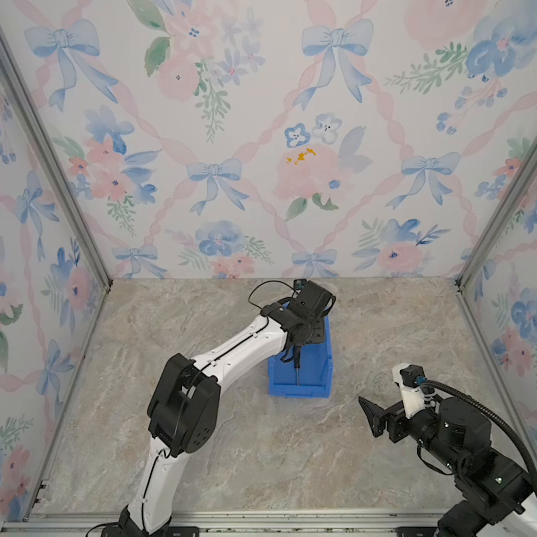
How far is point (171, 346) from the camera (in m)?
1.069
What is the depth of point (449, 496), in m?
0.820
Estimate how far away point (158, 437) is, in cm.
57.7
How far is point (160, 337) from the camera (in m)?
1.088
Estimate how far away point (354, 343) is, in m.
1.075
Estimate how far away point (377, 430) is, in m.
0.681
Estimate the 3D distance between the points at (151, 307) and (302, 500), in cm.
70.3
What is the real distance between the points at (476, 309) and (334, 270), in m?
0.468
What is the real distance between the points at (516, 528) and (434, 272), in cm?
87.4
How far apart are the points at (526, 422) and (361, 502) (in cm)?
51.8
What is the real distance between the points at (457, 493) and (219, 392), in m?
0.634
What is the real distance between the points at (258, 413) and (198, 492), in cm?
22.8
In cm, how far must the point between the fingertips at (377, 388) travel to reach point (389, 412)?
10.1
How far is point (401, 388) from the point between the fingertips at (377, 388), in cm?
11.3
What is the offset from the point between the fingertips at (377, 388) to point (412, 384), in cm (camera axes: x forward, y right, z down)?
-13.4, 1.7, -3.1
